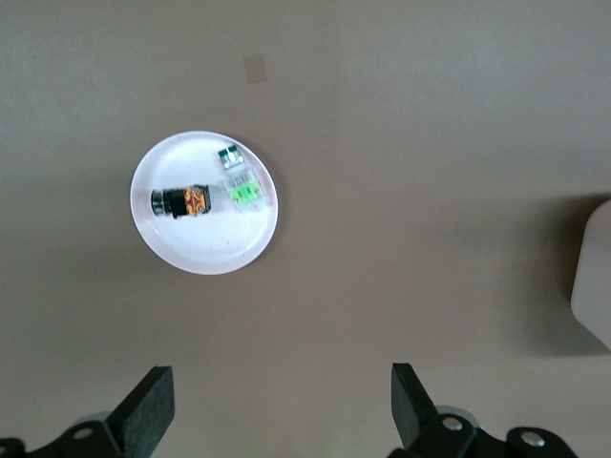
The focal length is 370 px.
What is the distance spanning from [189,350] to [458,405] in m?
0.437

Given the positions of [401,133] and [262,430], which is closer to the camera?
[401,133]

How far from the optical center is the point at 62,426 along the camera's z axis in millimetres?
589

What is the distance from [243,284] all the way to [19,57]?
382mm

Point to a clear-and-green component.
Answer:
(239, 182)

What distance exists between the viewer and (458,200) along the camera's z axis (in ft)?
1.619

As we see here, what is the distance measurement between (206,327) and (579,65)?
59.7cm

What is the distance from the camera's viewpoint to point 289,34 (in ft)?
1.404

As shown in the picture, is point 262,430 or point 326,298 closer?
point 326,298

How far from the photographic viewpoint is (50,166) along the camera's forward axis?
0.466 metres

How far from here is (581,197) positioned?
49.7cm

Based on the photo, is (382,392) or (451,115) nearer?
(451,115)

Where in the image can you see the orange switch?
[184,202]

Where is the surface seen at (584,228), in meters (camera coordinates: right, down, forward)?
(0.384, -0.006, 0.510)

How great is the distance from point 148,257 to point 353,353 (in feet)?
1.081

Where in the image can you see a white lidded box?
(598,277)

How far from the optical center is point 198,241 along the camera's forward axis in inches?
19.64

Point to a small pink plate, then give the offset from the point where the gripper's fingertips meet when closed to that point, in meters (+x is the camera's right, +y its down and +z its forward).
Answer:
(206, 257), offset (-0.129, -0.029, 0.340)

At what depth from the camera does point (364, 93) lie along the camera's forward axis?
450mm

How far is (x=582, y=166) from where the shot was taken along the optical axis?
19.06 inches

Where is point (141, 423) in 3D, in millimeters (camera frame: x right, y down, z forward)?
(-55, 63, 122)
